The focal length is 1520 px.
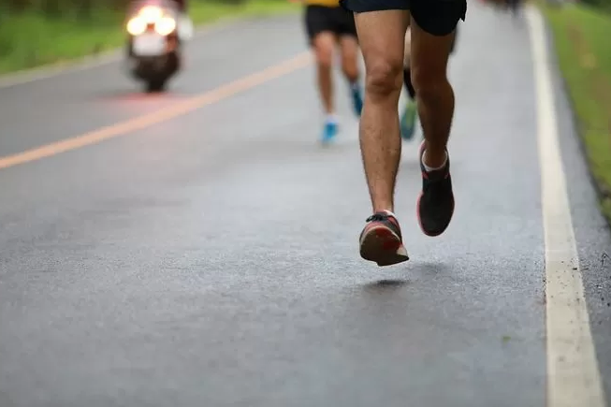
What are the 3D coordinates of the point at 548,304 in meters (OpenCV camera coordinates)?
(0.87, 0.36, 5.44)

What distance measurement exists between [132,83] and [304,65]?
423cm

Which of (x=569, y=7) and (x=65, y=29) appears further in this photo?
(x=569, y=7)

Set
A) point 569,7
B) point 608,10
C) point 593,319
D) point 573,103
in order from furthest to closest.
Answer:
point 608,10 → point 569,7 → point 573,103 → point 593,319

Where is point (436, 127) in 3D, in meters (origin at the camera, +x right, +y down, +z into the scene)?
(0.57, -0.33, 6.64)

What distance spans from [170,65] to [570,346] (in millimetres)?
12766

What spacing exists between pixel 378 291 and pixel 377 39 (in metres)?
1.03

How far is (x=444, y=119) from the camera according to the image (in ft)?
21.7

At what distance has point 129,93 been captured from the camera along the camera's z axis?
17.4 m

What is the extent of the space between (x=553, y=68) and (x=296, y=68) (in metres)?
3.63

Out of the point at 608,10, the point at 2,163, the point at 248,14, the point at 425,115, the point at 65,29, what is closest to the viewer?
the point at 425,115

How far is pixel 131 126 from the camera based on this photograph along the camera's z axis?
13.3m

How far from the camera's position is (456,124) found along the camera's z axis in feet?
45.1

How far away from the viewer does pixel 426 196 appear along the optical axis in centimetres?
672

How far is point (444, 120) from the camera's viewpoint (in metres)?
6.61

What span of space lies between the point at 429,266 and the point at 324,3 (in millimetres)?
5939

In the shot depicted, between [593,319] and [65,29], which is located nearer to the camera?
[593,319]

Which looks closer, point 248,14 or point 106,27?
point 106,27

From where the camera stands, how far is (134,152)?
37.0 ft

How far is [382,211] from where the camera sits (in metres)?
5.81

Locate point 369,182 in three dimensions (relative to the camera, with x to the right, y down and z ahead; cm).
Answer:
(25, -8, 599)

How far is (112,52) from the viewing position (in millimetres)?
24789

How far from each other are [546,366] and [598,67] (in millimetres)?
18270
